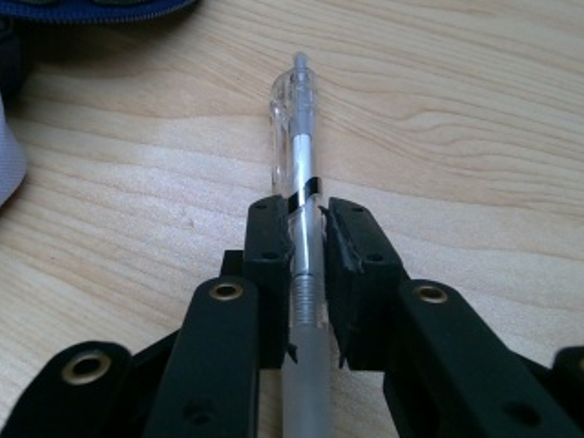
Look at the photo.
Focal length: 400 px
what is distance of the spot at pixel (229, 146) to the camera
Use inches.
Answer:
It's 5.3 inches away.
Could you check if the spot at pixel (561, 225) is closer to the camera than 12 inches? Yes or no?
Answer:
Yes.
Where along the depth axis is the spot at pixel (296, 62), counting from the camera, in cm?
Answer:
It's about 15.1 centimetres away.
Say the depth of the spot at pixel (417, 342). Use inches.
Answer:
Depth: 2.5 inches.
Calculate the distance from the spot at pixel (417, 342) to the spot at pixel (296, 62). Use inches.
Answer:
The distance is about 4.7 inches.
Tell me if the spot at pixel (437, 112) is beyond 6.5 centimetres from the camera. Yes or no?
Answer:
Yes.
